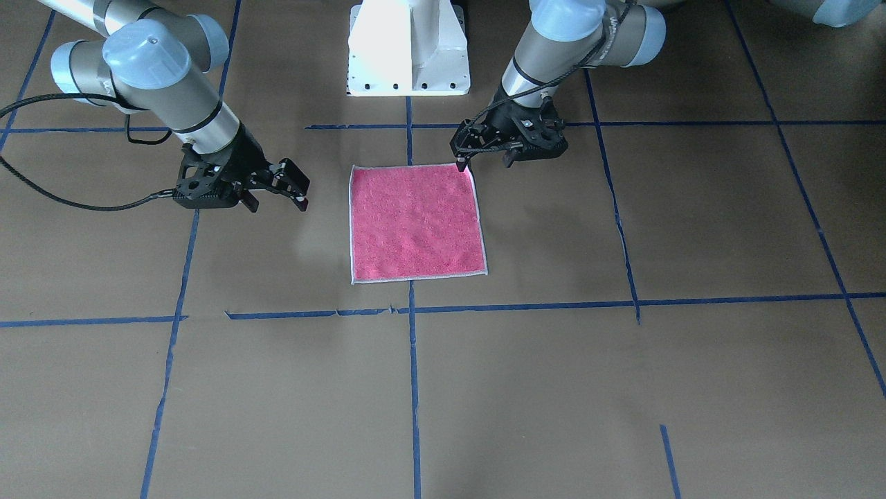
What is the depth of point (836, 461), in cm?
76.3
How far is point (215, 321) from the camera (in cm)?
80.9
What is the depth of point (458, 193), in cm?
93.0
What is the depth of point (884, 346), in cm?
84.5
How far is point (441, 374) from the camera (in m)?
0.79
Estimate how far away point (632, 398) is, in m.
0.79
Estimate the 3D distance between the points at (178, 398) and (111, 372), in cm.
12.5
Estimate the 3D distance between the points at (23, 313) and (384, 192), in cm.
64.4
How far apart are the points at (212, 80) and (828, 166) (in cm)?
132.1
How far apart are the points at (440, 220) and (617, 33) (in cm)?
43.7
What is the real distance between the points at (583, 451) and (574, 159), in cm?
55.3
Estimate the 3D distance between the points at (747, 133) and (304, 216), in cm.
94.1
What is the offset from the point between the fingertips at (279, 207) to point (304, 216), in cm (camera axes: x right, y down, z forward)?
0.8, 0.6, 11.3
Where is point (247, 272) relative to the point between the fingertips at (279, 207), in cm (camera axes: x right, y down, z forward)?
-7.8, 10.8, 6.0
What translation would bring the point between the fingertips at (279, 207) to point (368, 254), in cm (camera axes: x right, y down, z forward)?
13.2, 7.8, 8.6
